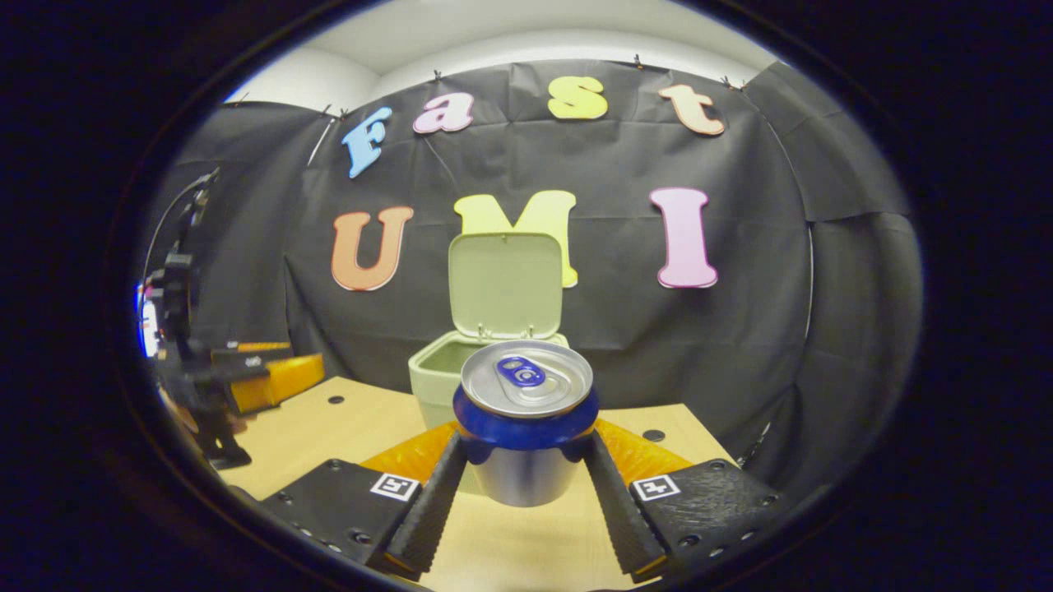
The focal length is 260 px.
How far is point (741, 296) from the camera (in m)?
0.532
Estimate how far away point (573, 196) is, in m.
0.634
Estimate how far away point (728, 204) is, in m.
0.500
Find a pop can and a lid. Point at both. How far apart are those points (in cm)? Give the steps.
Pop can: pixel (524, 397), depth: about 9.4 cm
Lid: pixel (506, 264), depth: about 41.9 cm
Difference across the image: about 12.1 cm
Depth difference = 41.9 - 9.4 = 32.5 cm
Distance = sqrt(difference across the image^2 + depth difference^2) = sqrt(12.1^2 + 32.5^2) = 34.7 cm
